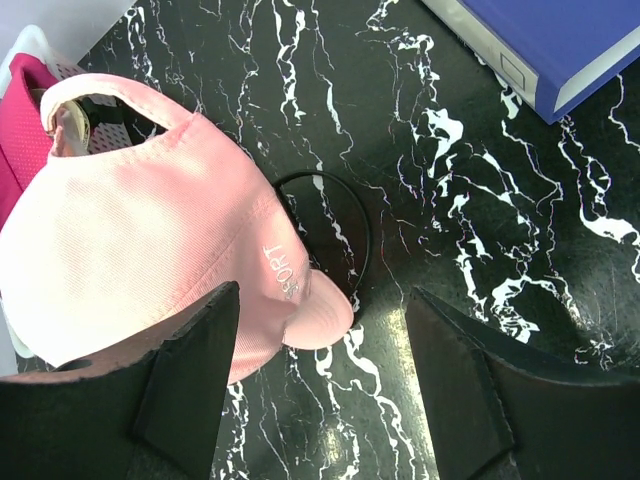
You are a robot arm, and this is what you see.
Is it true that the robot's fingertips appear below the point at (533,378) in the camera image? No.
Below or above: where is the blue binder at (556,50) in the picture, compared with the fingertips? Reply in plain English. The blue binder at (556,50) appears above the fingertips in the picture.
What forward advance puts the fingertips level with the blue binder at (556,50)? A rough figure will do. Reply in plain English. Counting only the direction the gripper points, the blue binder at (556,50) is ahead of the jaw tips by 6 inches.
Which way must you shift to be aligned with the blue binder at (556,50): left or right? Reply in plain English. Relative to the end effector, the blue binder at (556,50) falls on the right.
